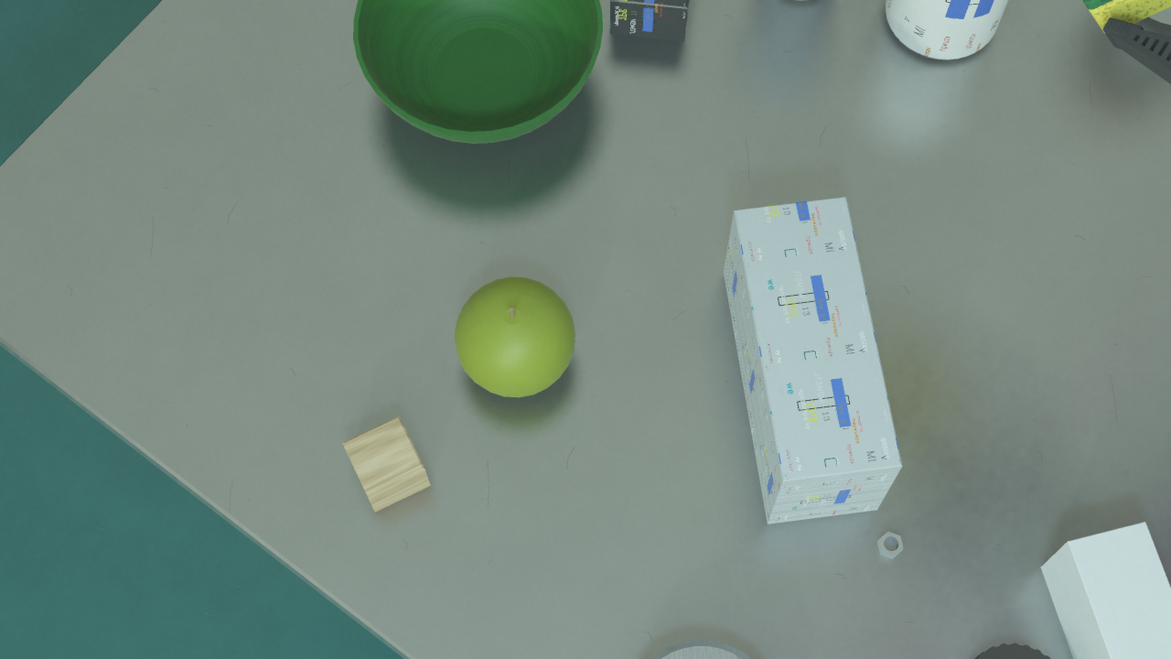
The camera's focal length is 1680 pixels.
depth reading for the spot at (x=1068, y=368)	101cm.
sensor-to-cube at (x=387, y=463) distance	95cm.
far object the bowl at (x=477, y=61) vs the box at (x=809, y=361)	The bowl.
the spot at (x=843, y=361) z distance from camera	92cm.
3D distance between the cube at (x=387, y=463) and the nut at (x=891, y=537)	29cm.
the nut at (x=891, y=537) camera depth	97cm.
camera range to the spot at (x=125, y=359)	102cm.
